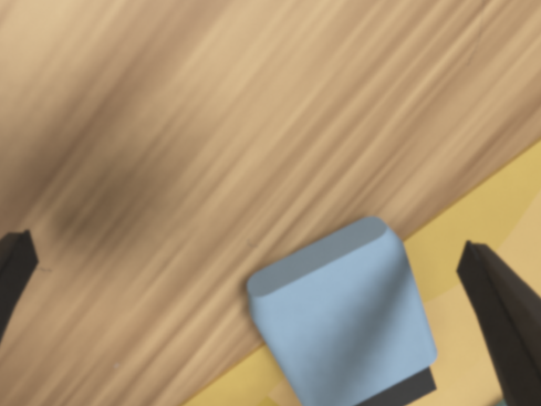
The depth at the spot at x=101, y=167 is 3.5 inches.
The plug near x=347, y=322 is at a depth of 4.2 inches.
Going straight from the plug near x=347, y=322 to the spot at x=518, y=264 covers 2.0 inches.
The distance from the camera to the spot at x=274, y=232 comes out to 4.1 inches.
The camera is separated from the spot at x=518, y=264 by 5.0 inches.
The spot at x=528, y=111 lies at a distance from the spot at x=101, y=167 of about 3.5 inches.
